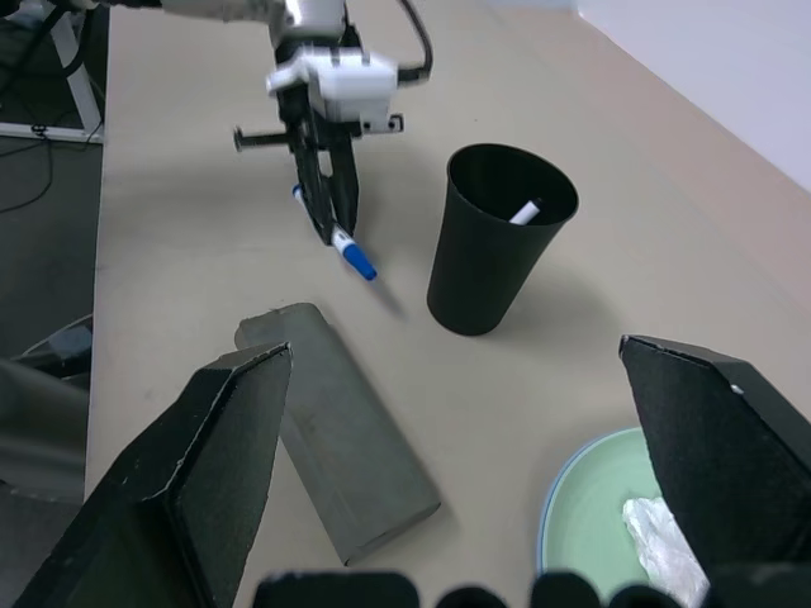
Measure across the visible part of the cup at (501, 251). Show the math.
Actual size ≈ 12.5 cm
Opposite edges: (489, 330), (518, 149)
Size in the image = sqrt((518 - 489)^2 + (330 - 149)^2) = 183 px
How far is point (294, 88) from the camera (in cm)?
33.4
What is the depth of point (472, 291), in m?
0.331
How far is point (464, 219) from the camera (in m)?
0.293
